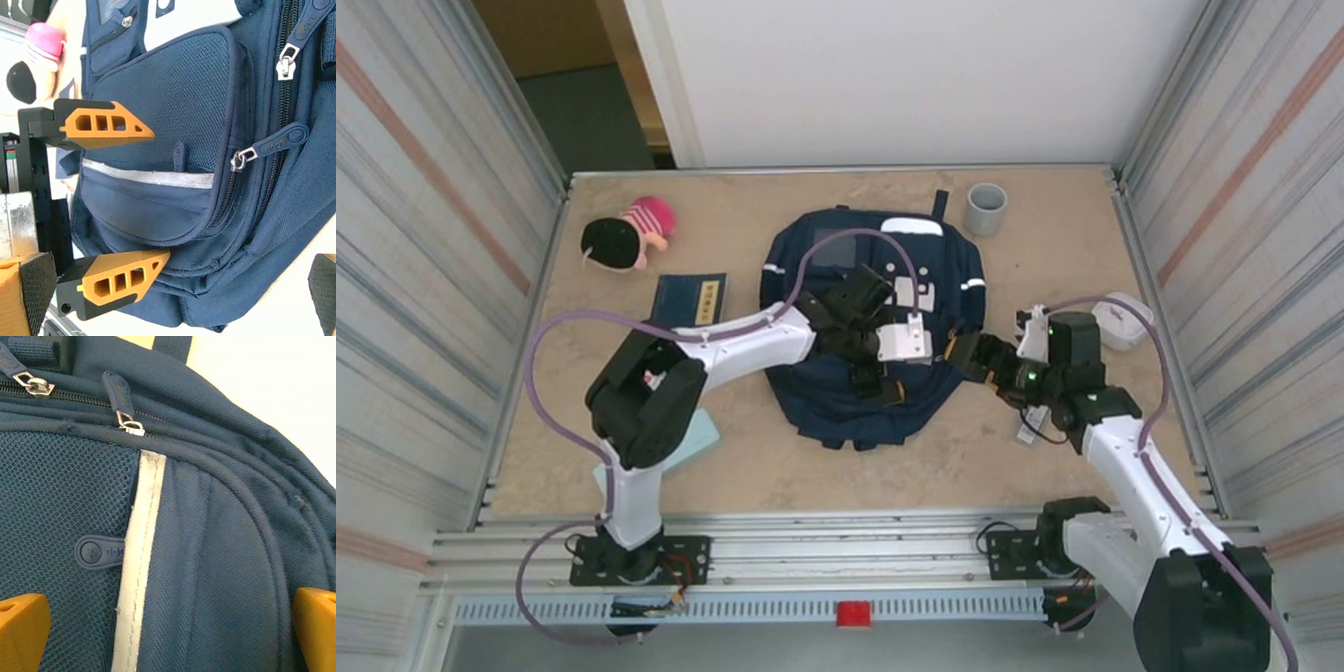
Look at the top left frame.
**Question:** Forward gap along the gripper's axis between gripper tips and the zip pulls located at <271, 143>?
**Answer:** 7 cm

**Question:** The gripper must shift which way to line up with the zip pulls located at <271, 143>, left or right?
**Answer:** right

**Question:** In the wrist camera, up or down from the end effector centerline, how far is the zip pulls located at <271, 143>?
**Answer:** up: 2 cm

